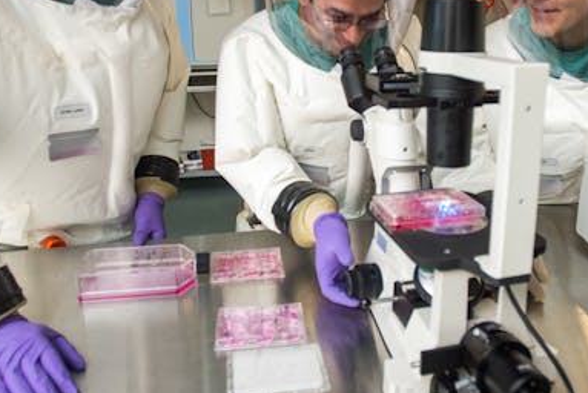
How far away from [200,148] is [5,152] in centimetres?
234

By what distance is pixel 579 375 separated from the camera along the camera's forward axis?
662mm

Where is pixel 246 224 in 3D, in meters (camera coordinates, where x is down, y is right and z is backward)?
(0.06, -0.11, -1.28)

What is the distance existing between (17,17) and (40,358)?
56 cm

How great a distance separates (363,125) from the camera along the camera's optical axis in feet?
2.78

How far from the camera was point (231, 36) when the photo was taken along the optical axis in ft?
3.71

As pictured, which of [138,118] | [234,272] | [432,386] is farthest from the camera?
[138,118]

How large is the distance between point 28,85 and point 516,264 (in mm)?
830

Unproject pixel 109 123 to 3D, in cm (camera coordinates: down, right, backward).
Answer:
(-15, -36, -104)

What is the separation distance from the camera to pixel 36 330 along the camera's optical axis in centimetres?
72

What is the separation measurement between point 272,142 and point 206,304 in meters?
0.38

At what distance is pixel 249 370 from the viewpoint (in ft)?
2.26

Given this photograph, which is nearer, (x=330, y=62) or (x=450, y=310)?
(x=450, y=310)

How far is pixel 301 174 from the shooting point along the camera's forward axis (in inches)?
41.1

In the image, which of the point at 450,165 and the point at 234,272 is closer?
the point at 450,165

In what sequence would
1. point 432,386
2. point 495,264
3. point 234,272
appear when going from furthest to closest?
point 234,272
point 432,386
point 495,264

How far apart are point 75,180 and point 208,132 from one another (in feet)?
7.52

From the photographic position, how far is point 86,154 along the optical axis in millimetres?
1048

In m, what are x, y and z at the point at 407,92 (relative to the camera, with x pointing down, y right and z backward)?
(-0.11, 0.12, -0.54)

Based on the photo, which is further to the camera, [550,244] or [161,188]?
[161,188]

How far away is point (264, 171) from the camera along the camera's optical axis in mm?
1032

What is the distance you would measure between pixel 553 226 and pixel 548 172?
0.52 ft

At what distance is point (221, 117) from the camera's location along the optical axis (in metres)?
1.10
